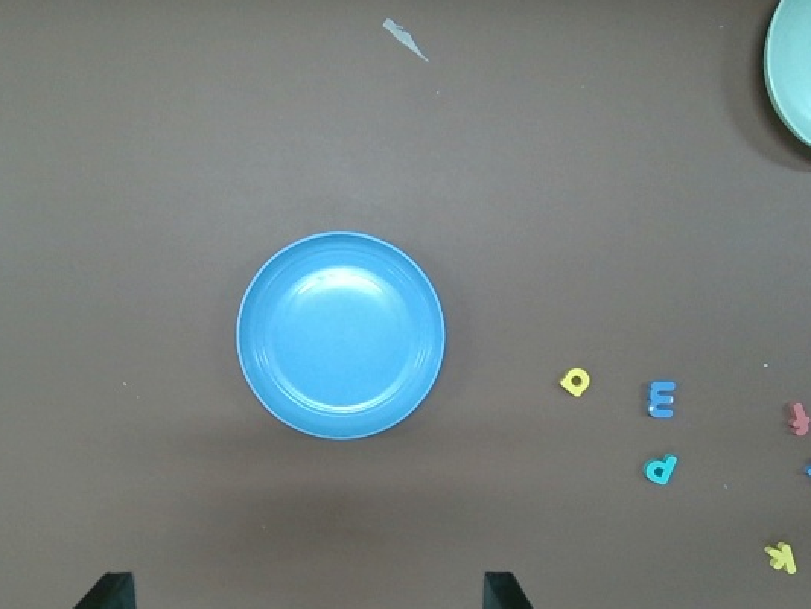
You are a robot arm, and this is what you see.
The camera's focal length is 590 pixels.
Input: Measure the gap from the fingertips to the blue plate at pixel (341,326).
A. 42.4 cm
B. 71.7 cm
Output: A
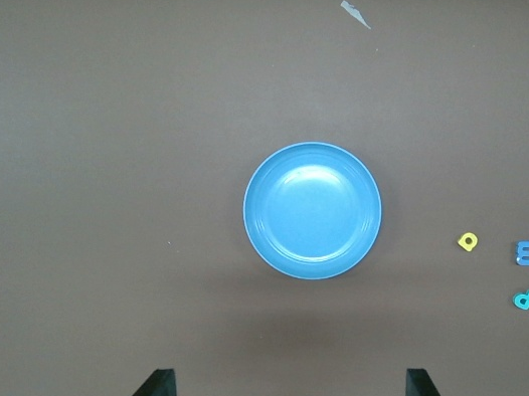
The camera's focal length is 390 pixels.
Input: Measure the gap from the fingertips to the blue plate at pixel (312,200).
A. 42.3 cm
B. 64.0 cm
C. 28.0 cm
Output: A
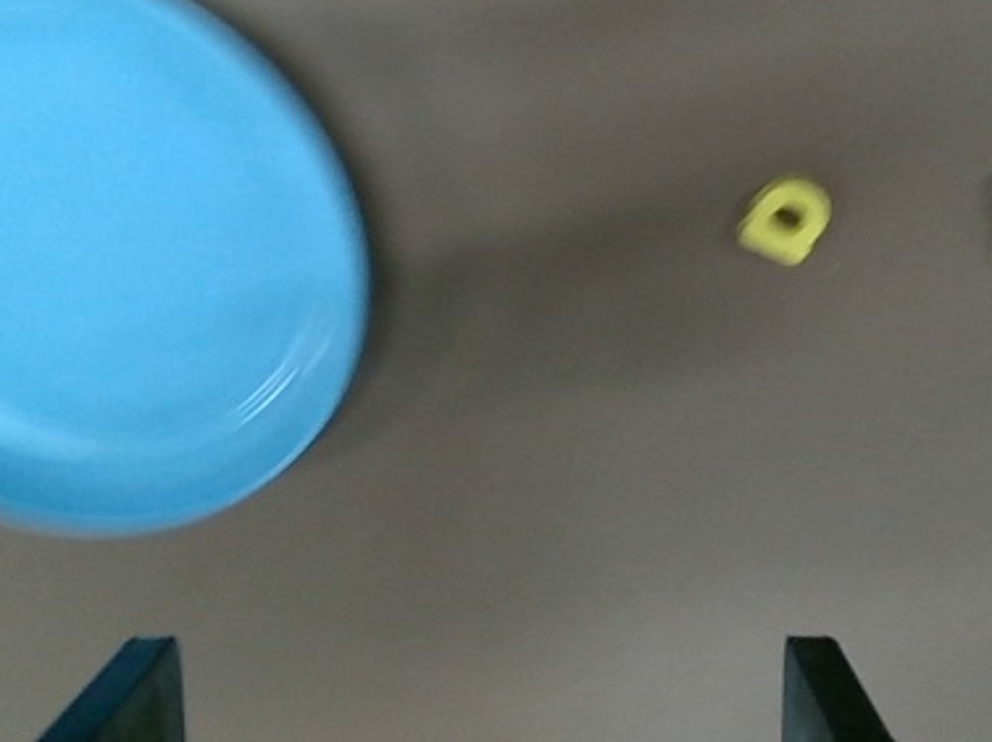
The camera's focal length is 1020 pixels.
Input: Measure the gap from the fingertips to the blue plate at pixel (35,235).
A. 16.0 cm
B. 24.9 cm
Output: B
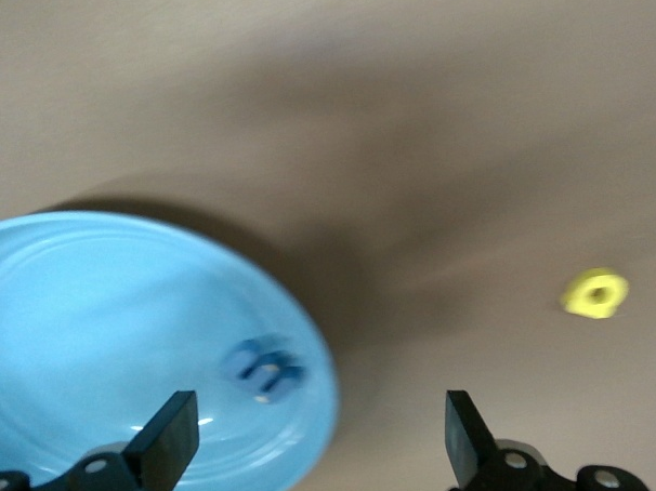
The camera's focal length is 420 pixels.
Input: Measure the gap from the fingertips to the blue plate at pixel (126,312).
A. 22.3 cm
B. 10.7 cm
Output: B
